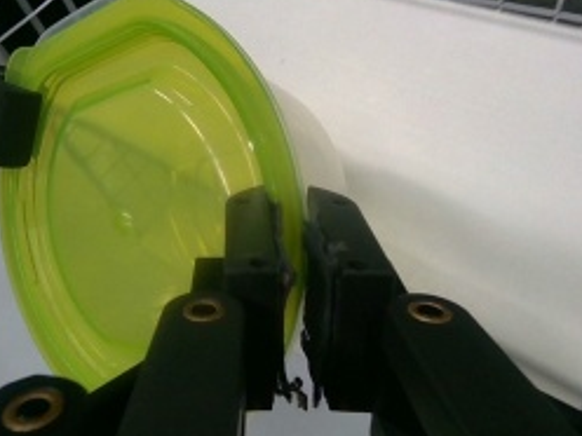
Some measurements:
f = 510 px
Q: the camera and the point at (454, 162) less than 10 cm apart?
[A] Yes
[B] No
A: [B]
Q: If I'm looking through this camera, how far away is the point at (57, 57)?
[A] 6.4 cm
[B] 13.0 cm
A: [B]
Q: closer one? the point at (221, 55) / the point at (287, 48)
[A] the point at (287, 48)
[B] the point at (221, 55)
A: [B]
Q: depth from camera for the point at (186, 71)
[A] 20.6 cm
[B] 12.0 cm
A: [B]
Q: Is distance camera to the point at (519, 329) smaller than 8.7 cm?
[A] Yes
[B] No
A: [B]
